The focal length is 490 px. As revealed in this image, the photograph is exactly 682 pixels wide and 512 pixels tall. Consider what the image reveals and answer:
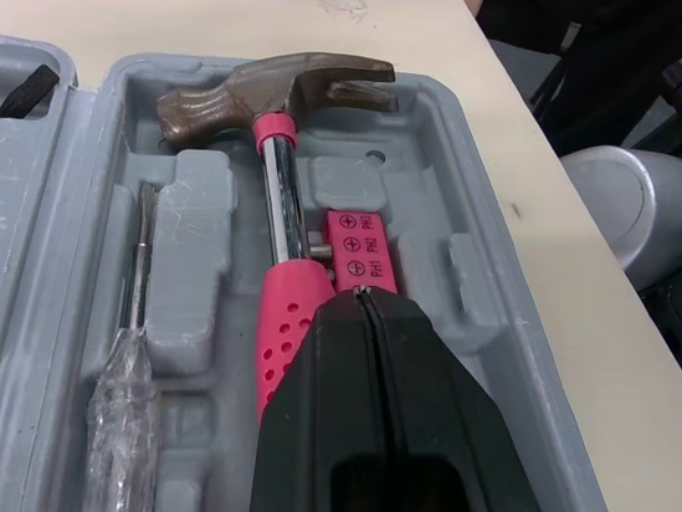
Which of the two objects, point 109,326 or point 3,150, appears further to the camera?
point 3,150

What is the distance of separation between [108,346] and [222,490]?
41mm

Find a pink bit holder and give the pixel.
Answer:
[354,242]

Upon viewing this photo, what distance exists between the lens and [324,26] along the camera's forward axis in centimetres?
22.1

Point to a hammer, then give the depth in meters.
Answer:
[270, 103], 0.151 meters

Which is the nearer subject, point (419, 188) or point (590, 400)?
point (590, 400)

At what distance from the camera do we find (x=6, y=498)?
0.088 m

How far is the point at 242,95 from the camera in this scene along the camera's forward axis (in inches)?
6.07

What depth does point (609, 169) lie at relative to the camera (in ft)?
0.998

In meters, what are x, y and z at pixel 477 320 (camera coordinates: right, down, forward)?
(0.035, 0.016, 0.127)

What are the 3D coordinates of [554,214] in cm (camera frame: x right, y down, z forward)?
(7.1, -1.4, 16.6)

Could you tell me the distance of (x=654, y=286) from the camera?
294 mm

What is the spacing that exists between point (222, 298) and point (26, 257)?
0.049 meters

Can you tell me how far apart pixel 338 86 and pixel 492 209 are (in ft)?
0.206

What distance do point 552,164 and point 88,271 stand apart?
156 millimetres

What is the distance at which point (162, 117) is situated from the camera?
0.155 metres

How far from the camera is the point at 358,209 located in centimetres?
14.2

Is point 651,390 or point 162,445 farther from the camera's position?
point 651,390

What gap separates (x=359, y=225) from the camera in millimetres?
137
